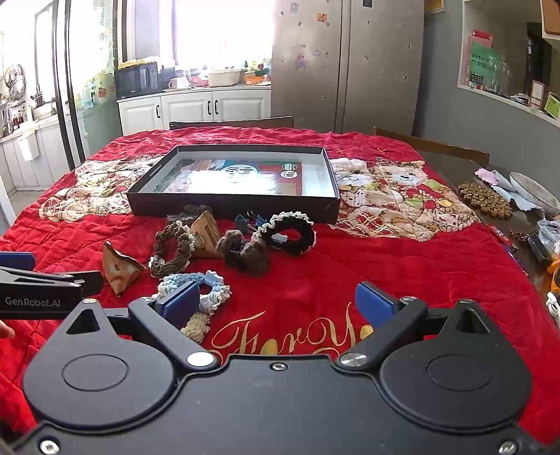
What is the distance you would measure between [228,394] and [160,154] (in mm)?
646

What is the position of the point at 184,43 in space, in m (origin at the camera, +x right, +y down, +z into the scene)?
(-0.873, -1.644, 1.904)

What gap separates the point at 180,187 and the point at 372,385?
44.8 cm

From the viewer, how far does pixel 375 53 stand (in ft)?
3.986

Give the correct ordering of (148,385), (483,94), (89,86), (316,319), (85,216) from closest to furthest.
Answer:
1. (148,385)
2. (316,319)
3. (85,216)
4. (483,94)
5. (89,86)

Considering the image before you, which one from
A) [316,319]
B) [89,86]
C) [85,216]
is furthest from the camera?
[89,86]

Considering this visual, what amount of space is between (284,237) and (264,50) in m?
2.157

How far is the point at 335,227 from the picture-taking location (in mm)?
357

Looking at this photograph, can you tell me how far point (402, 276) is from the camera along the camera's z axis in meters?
0.277

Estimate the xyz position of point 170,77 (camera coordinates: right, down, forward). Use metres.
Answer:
(-0.922, -1.221, 1.860)

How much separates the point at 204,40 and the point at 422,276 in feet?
8.201

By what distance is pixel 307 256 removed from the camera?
307mm

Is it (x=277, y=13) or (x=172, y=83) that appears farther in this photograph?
(x=172, y=83)

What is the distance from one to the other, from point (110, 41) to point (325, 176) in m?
2.497

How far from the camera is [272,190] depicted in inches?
16.89

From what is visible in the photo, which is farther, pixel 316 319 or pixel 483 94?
pixel 483 94

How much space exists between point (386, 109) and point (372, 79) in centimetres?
20.8

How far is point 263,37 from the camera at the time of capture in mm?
1844

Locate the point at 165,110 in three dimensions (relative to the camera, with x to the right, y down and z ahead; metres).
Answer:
(-0.909, -0.881, 1.827)

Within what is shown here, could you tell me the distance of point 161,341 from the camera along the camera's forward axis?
0.197ft

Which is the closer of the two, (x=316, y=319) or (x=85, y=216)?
(x=316, y=319)

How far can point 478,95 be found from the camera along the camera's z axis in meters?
0.834

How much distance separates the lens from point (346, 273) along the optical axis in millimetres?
283
